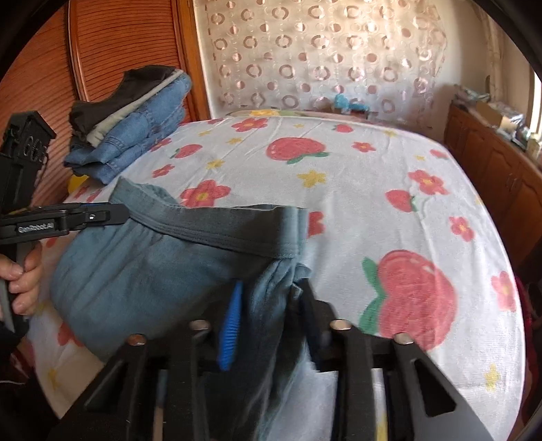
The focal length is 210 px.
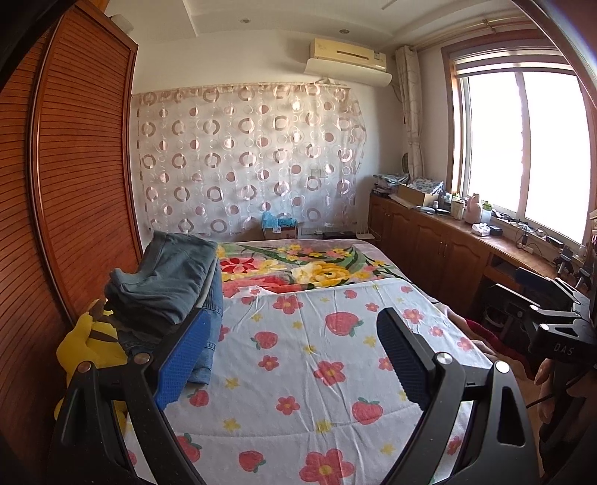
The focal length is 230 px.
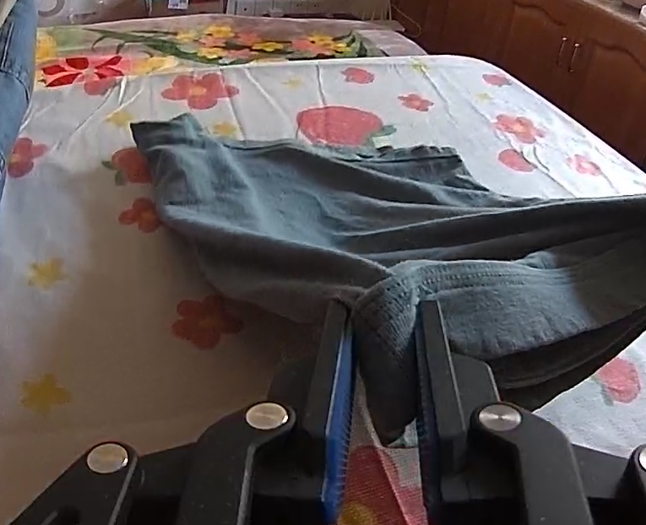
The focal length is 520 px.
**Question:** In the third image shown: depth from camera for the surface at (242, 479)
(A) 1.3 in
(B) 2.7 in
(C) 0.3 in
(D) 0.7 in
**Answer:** B

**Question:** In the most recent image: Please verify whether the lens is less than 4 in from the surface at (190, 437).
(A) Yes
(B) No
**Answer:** B

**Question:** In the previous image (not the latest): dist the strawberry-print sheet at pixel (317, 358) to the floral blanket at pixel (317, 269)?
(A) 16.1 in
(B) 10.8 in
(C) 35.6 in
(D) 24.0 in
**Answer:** C

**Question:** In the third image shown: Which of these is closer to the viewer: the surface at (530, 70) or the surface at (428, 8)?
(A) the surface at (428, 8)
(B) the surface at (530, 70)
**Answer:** B

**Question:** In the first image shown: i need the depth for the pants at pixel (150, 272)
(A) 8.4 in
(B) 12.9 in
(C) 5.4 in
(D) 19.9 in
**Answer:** C

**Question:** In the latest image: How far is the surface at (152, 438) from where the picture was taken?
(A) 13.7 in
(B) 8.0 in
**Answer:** B

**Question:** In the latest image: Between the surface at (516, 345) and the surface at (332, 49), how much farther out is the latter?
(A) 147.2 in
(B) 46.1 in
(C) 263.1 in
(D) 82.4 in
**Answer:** B

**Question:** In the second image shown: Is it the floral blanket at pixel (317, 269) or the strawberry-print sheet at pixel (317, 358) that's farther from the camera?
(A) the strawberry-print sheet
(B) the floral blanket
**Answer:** B

